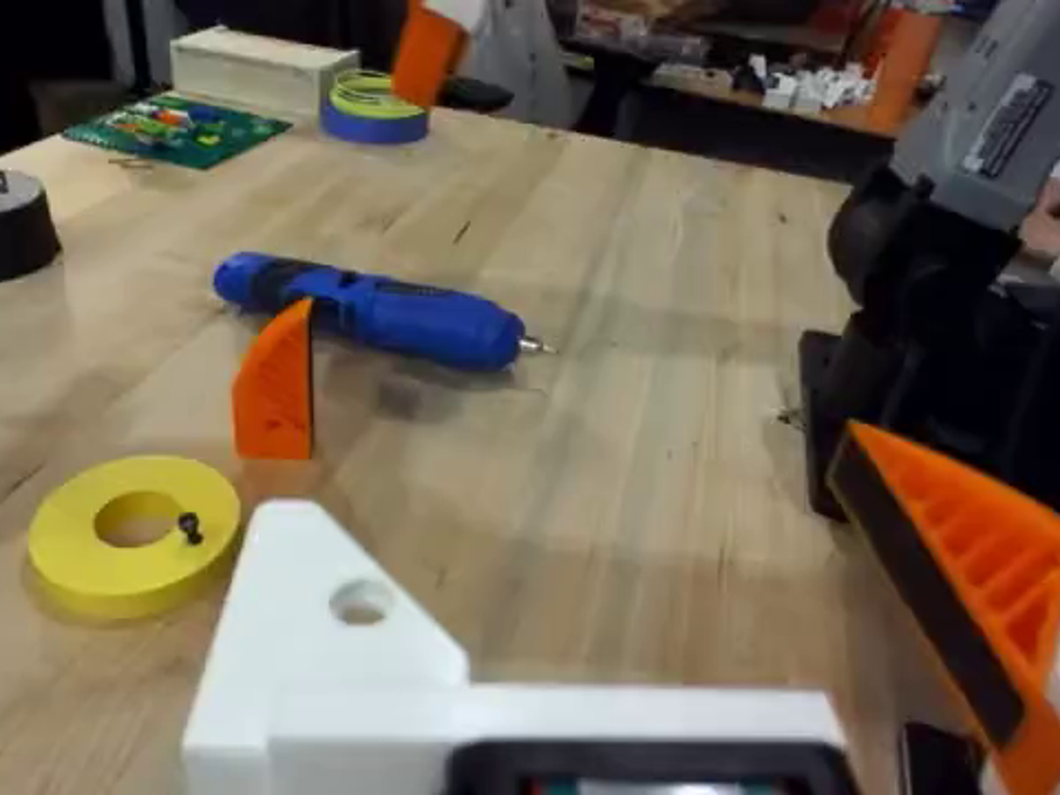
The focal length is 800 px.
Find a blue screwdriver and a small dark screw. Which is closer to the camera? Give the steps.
Blue screwdriver: at (449, 327), depth ≈ 48.6 cm
Small dark screw: at (188, 520), depth ≈ 35.2 cm
Compare the depths: 35.2 < 48.6
Closer to the camera: small dark screw
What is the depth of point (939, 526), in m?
0.167
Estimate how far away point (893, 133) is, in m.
1.713
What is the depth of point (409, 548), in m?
0.381
